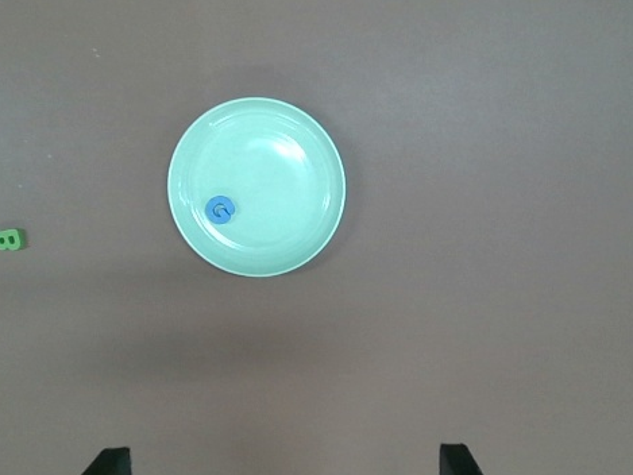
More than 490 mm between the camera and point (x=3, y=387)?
Yep
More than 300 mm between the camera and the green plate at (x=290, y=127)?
Yep
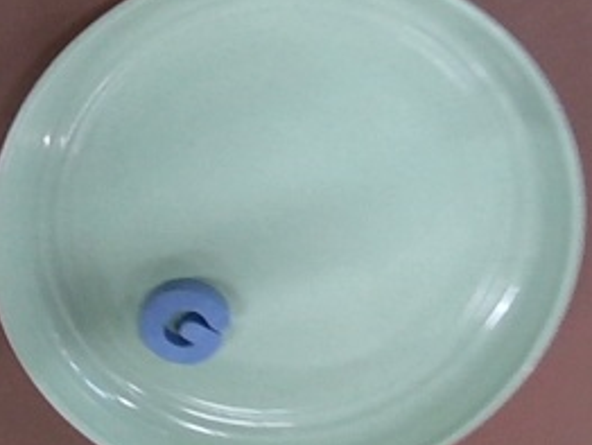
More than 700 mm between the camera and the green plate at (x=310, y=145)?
Nope
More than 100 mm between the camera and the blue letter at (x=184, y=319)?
Yep
